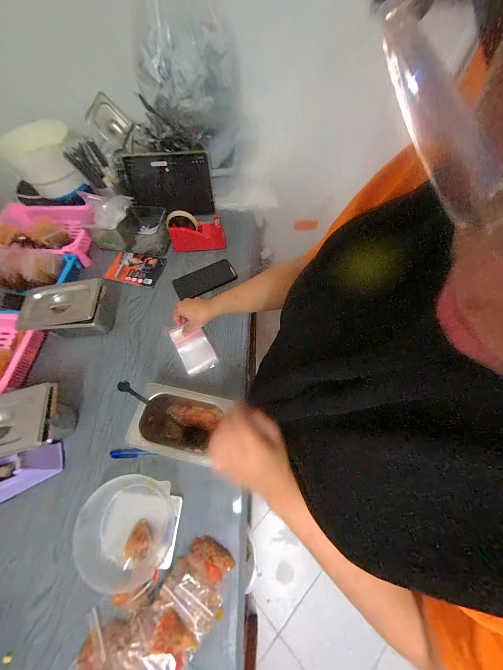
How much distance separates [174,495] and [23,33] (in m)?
1.161

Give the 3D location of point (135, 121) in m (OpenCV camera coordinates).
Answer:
(-0.382, -0.706, 0.789)

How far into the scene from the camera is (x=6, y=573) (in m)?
0.407

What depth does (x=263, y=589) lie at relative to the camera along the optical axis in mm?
995

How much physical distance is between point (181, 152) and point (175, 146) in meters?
0.019

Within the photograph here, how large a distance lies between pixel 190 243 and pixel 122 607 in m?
0.784

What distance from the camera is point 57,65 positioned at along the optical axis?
666 mm

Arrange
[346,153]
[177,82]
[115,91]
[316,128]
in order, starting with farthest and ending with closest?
[346,153]
[316,128]
[115,91]
[177,82]

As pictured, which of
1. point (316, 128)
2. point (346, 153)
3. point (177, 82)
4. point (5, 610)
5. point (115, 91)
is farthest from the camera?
point (346, 153)

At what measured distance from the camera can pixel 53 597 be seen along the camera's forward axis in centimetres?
40.0

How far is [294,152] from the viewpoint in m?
0.880

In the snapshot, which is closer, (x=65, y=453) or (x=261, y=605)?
(x=65, y=453)

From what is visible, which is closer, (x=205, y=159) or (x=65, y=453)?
(x=65, y=453)

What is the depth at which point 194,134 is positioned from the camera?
2.444 feet

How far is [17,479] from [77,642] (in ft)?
0.907

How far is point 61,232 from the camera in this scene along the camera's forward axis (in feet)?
2.243

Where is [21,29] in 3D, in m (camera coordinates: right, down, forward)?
(-0.570, -0.758, 0.592)

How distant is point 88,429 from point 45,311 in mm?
269

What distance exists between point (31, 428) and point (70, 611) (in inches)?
11.99

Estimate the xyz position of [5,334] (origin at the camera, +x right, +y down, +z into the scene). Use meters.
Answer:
(-0.624, -0.001, 0.605)

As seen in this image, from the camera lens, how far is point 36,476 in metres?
0.459

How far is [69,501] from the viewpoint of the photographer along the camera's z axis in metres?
0.455
